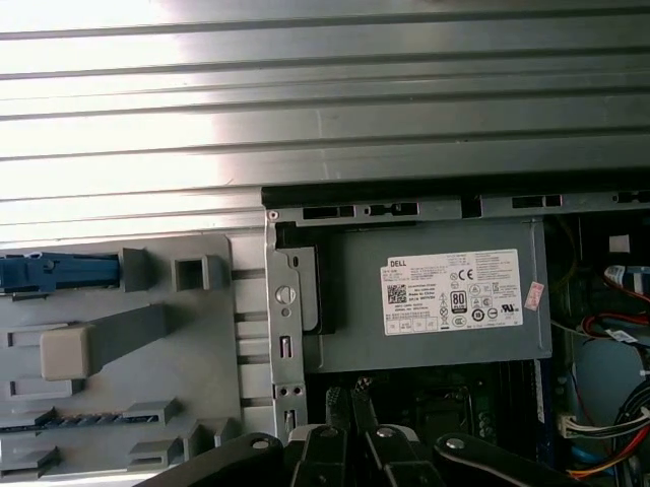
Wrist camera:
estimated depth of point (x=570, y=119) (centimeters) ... 38.5
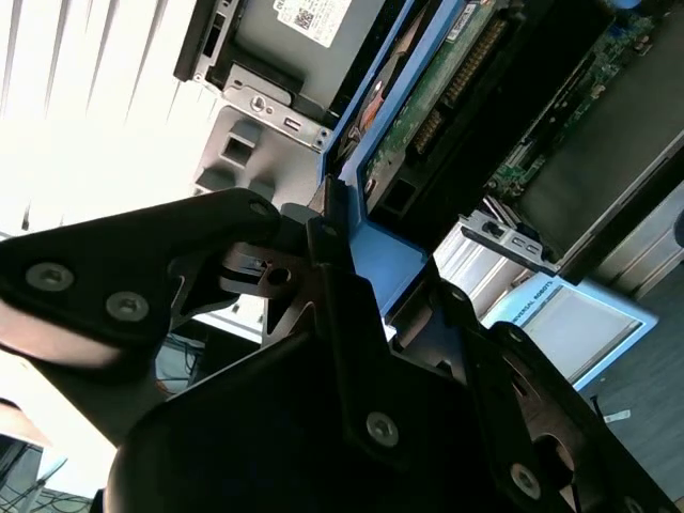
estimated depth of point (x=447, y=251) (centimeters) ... 54.7
